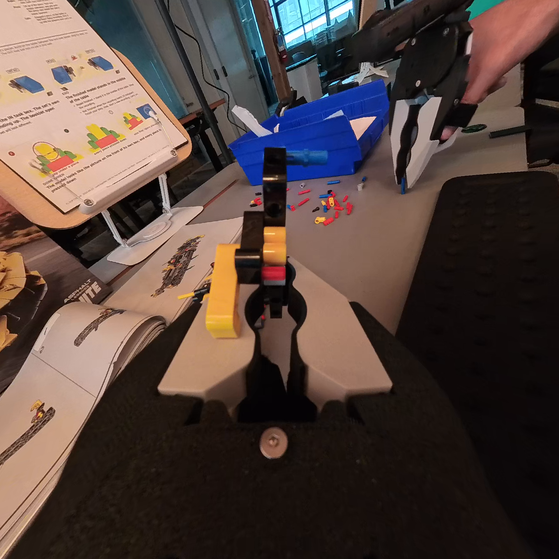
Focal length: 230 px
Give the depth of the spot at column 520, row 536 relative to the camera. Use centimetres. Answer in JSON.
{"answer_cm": 9.7}

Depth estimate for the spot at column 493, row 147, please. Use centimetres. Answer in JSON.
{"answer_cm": 34.9}

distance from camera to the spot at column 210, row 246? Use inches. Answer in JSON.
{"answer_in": 16.6}

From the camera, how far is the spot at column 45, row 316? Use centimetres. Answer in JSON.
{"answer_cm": 35.4}

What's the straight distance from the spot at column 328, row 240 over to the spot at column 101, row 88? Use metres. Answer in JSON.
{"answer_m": 0.508}

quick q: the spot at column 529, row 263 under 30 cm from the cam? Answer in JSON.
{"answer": true}

